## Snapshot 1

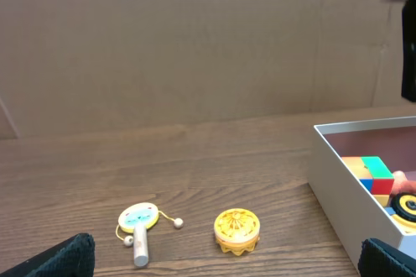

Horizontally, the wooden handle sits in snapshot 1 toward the left.
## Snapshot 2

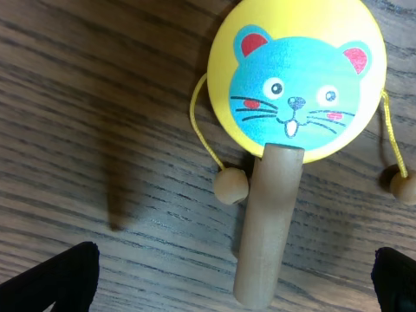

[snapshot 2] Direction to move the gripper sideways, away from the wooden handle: left.
